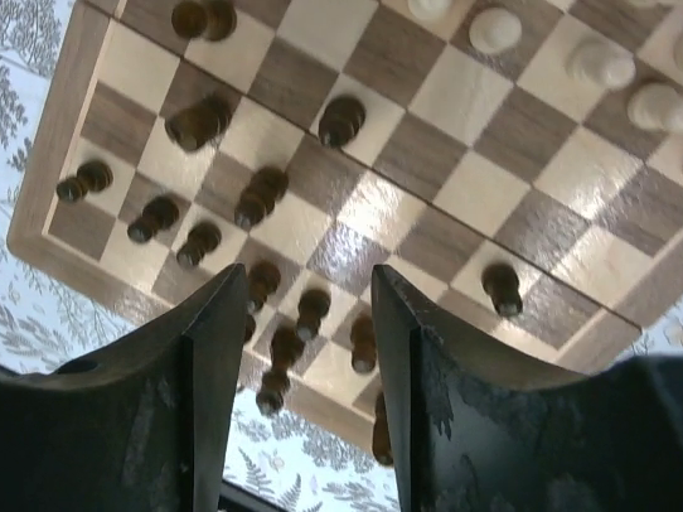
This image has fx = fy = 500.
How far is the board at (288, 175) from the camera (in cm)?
22.4
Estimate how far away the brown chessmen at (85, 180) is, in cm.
24.1
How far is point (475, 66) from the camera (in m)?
0.19
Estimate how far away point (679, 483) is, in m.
0.03
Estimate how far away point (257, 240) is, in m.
0.24
